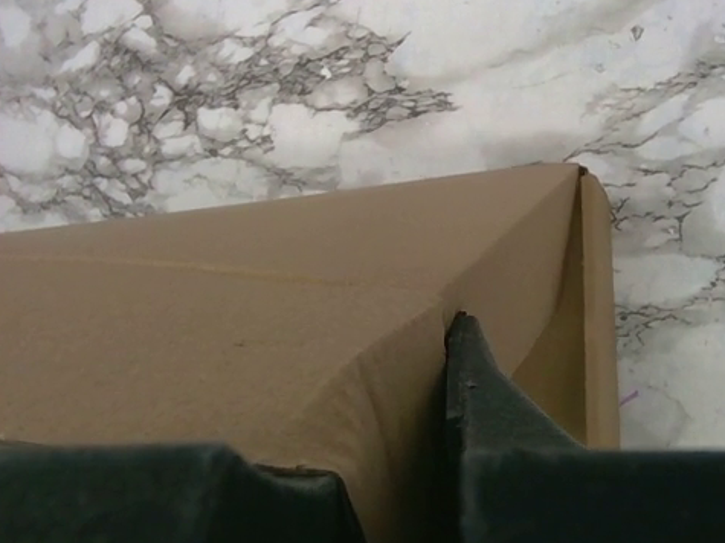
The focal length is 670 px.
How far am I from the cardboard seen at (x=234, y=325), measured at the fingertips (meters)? 0.049
